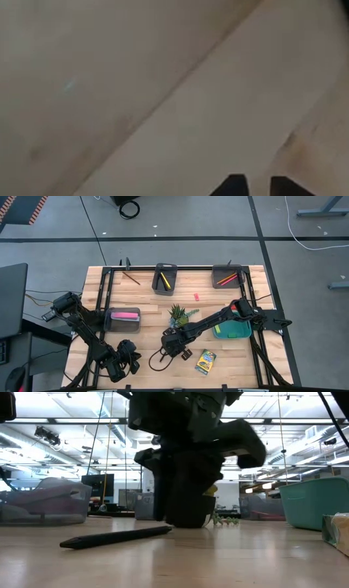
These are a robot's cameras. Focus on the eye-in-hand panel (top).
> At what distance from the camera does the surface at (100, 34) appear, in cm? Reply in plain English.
In camera coordinates, the surface at (100, 34) has a depth of 16.5 cm.
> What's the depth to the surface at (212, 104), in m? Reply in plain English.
Along the camera's viewing axis, the surface at (212, 104) is 0.168 m out.
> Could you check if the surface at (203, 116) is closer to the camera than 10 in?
Yes.
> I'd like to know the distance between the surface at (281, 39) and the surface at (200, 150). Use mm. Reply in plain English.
In the real scene, the surface at (281, 39) and the surface at (200, 150) are separated by 63 mm, point to point.
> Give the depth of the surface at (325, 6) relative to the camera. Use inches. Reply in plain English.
The surface at (325, 6) has a depth from the camera of 7.7 in.
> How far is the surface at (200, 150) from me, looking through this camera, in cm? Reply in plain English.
Seen from the camera, the surface at (200, 150) lies at a depth of 16.1 cm.
